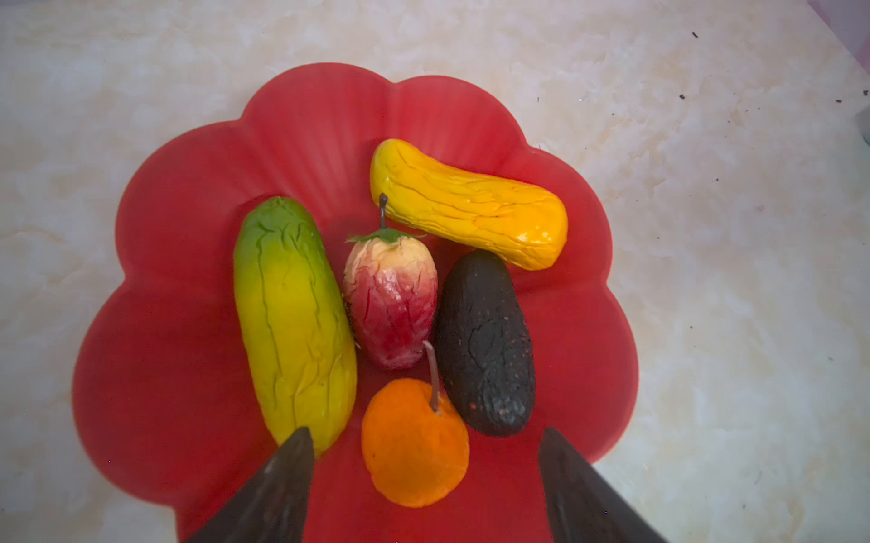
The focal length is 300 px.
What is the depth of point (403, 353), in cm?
16.0
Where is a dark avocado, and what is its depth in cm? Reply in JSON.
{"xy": [481, 332], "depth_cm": 14.7}
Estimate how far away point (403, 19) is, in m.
0.266
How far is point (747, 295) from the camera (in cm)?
24.1
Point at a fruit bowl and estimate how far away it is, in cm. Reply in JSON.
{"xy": [176, 438], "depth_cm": 12.5}
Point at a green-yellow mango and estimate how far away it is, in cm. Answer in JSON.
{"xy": [297, 338], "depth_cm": 13.3}
